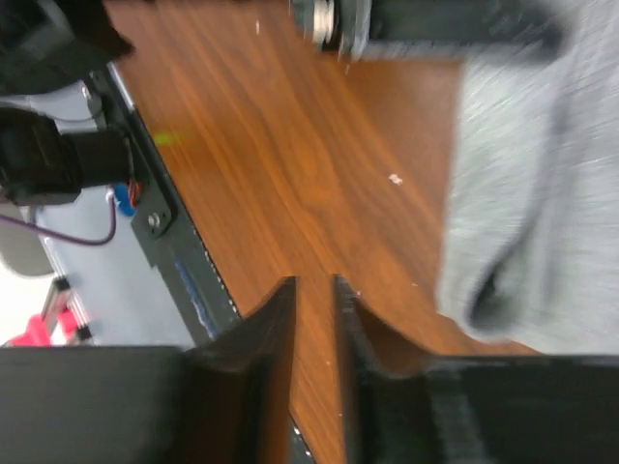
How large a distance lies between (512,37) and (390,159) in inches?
3.70

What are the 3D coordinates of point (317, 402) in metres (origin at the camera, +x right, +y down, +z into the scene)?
(0.000, 0.146, 0.335)

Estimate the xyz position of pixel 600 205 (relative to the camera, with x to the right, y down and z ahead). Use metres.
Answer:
(0.122, -0.014, 0.162)

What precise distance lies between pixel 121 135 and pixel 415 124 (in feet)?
1.111

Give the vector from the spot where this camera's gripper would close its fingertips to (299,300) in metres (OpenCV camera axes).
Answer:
(-0.013, 0.033, 0.165)

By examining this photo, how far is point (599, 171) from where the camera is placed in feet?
0.520

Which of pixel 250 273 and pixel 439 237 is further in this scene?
pixel 250 273

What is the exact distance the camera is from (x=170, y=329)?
0.492m

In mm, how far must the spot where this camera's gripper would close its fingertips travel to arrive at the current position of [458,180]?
104

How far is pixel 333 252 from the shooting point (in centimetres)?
27.5

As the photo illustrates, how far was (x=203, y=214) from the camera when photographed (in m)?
0.377

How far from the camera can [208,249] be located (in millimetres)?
388

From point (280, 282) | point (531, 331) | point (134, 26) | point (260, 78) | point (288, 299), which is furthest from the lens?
point (134, 26)

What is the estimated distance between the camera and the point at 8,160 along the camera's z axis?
0.311 m

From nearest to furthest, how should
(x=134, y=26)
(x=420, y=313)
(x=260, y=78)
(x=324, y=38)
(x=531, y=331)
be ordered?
(x=324, y=38) → (x=531, y=331) → (x=420, y=313) → (x=260, y=78) → (x=134, y=26)

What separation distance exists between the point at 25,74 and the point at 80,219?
50.5 cm

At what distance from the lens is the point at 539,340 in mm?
193

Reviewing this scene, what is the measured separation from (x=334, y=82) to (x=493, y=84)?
0.100 m

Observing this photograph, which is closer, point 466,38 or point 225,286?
point 466,38

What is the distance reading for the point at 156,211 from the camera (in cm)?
42.4

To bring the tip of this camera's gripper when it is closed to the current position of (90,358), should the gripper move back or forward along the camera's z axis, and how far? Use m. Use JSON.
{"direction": "back", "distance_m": 0.116}

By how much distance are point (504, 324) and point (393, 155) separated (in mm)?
112

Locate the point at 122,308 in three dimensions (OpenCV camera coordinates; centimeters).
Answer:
(-30.9, 11.2, 59.8)

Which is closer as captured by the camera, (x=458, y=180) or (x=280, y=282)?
(x=458, y=180)

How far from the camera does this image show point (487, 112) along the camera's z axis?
17.6 cm

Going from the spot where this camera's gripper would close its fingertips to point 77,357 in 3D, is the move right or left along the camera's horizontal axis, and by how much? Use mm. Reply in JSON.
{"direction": "left", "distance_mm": 20}

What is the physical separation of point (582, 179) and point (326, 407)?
263 mm
